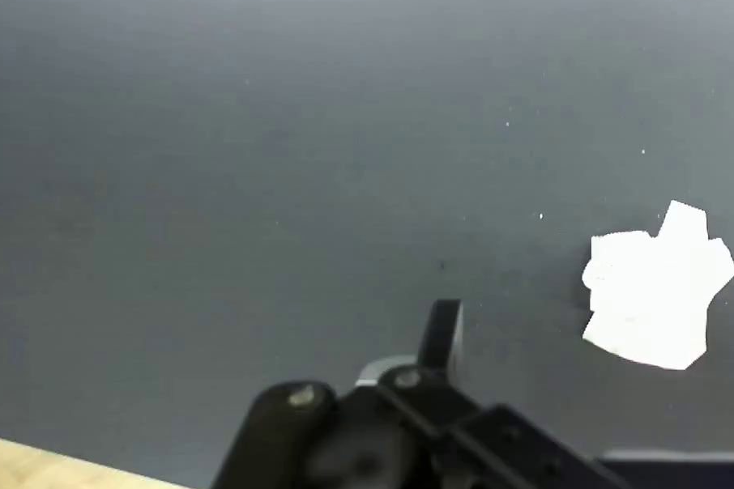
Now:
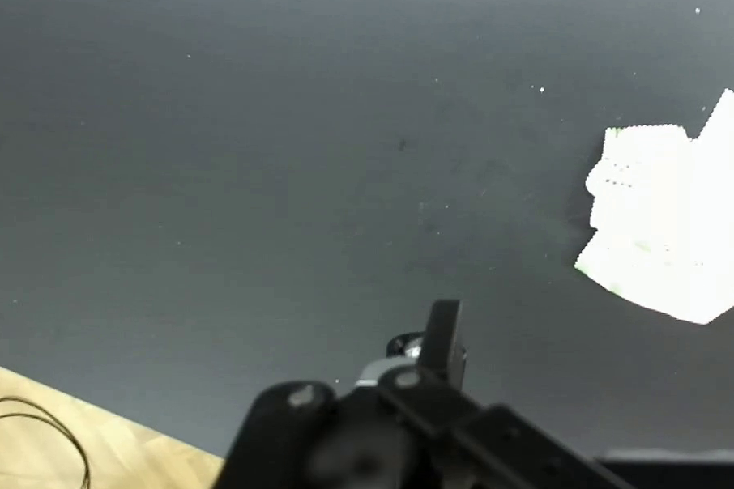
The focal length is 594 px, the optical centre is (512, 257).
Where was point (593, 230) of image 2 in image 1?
[592, 312]
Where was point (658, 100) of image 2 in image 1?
[625, 214]
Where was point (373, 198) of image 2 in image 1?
[425, 306]
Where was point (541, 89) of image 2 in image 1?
[540, 215]
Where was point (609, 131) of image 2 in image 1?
[594, 238]
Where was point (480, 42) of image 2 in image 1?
[492, 189]
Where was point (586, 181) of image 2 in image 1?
[583, 277]
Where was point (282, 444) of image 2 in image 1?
on the gripper
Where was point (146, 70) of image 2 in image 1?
[245, 235]
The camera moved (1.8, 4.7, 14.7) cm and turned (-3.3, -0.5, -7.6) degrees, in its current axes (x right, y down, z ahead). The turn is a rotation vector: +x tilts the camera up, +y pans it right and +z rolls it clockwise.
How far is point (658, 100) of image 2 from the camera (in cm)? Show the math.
Same point in image 1: (625, 214)
Lens distortion: small
Without the rotation = (625, 214) rotated by (3.3, 0.5, 7.6) degrees = (638, 195)
Parallax in y = 195 - 100 = 95 px
Pixels from centre = 195 - 257 = -62 px
Depth = (focal length * move down - pixels from centre * move ahead) / parallax = (594 * 4.7 - (-62) * 14.7) / 95 = (2791.8 - (-911.4)) / 95 = 3703.2 / 95 = 39.0 cm
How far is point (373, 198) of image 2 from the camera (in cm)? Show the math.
Same point in image 1: (425, 306)
Lens distortion: small
Without the rotation = (425, 306) rotated by (3.3, 0.5, 7.6) degrees = (427, 260)
Parallax in y = 260 - 198 = 62 px
Pixels from centre = 260 - 257 = 3 px
Depth = (focal length * move down - pixels from centre * move ahead) / parallax = (594 * 4.7 - 3 * 14.7) / 62 = (2791.8 - 44.1) / 62 = 2747.7 / 62 = 44.3 cm
